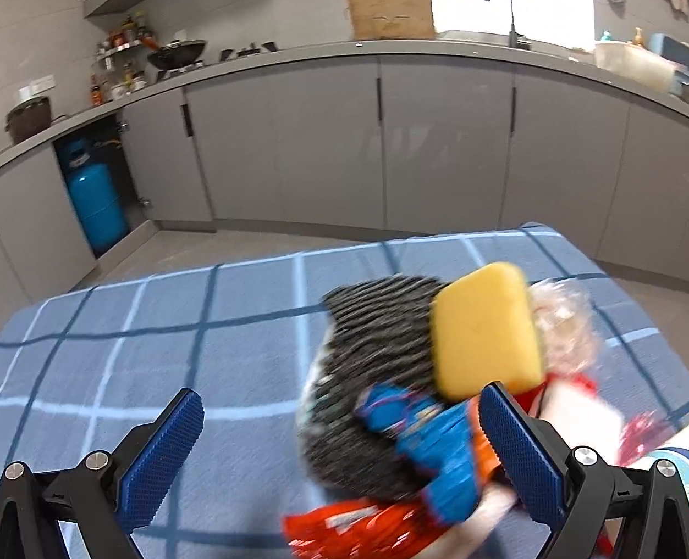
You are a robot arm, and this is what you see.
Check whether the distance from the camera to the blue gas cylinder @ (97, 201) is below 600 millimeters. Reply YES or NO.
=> NO.
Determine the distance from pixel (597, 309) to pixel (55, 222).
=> Approx. 1720 millimeters.
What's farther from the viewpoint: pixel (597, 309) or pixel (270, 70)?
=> Pixel (270, 70).
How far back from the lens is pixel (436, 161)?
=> Approx. 1071 millimeters.
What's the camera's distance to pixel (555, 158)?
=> Approx. 913 millimeters.
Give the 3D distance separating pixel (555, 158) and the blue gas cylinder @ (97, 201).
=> Approx. 1965 millimeters.
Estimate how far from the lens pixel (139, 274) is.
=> Approx. 1347 millimeters.
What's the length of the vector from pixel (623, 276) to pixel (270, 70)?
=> Approx. 1565 millimeters.
